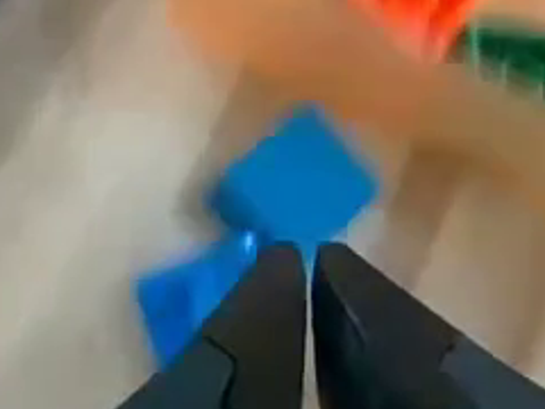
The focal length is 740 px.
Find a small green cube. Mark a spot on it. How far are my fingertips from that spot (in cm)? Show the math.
Where the fingertips would meet: at (311, 281), depth ≈ 11.0 cm
Small green cube: at (523, 55), depth ≈ 21.8 cm
Ahead = object depth - fingertip depth = 21.8 - 11.0 = 10.8 cm
Right of the fingertips ≈ 7.3 cm
Down from the fingertips ≈ -4.8 cm
Total distance = √(ahead² + right² + down²) = √(10.8² + 7.3² + (-4.8)²) = 13.9 cm
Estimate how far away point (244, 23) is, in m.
0.20
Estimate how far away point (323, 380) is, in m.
0.09
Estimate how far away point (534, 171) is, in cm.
21.5
